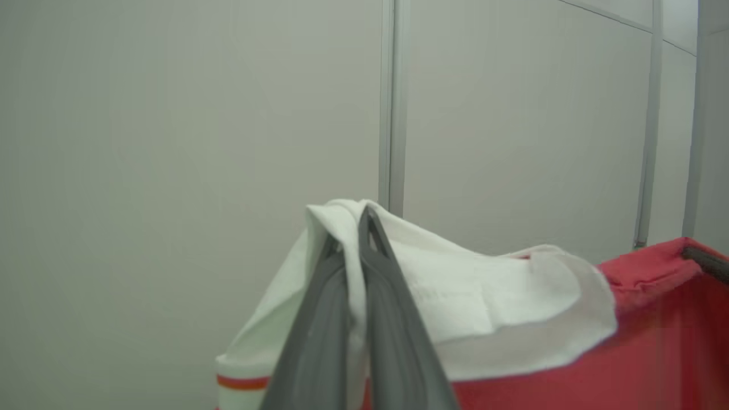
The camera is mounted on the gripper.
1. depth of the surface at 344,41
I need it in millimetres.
532 mm
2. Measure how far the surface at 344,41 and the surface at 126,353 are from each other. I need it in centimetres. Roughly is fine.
72 cm
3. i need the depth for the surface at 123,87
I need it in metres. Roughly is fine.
0.45 m
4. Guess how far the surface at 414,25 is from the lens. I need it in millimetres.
562 mm
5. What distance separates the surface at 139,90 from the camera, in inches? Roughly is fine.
18 in
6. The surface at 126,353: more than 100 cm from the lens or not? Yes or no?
no
